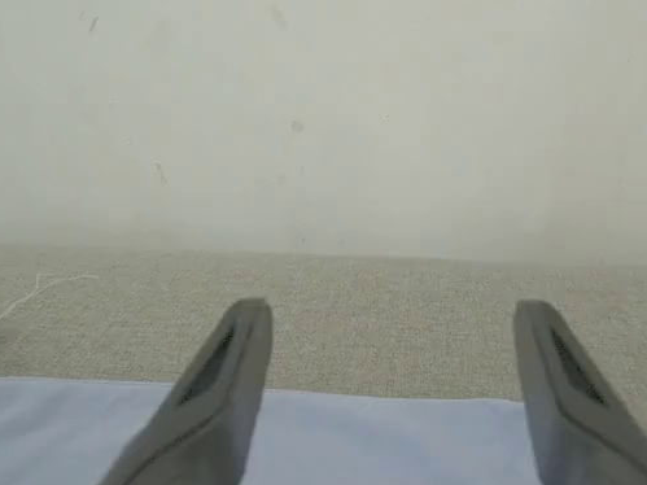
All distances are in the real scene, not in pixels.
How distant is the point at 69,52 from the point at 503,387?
16.92 inches

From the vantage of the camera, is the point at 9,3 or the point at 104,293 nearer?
the point at 104,293

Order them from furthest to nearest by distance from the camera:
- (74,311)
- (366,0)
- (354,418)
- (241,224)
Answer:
(241,224) → (366,0) → (74,311) → (354,418)

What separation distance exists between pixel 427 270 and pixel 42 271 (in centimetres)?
24.6

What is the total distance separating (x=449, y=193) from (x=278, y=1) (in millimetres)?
210

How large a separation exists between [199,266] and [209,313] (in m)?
0.060

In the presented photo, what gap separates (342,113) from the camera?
1.716ft

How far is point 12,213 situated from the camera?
0.631 m

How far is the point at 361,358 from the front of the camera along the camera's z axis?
1.079ft

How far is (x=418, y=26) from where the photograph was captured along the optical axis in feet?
1.549

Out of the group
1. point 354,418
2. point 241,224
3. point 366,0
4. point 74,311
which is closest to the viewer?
point 354,418

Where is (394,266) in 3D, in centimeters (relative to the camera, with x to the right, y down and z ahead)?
(4.6, 1.6, 41.4)

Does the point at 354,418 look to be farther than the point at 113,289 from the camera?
No

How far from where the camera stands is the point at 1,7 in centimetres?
51.8

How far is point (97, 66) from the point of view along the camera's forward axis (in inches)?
20.98

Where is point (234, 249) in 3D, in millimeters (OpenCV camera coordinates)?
(-83, 7, 614)

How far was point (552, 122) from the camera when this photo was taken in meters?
0.497

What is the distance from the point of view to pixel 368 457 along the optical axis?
0.885 ft

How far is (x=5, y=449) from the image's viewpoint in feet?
0.943

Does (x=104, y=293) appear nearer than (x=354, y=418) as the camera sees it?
No

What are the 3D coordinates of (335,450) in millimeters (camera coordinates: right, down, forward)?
(5, 89, 275)

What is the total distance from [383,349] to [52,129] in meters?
0.387

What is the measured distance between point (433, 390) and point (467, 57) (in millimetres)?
281
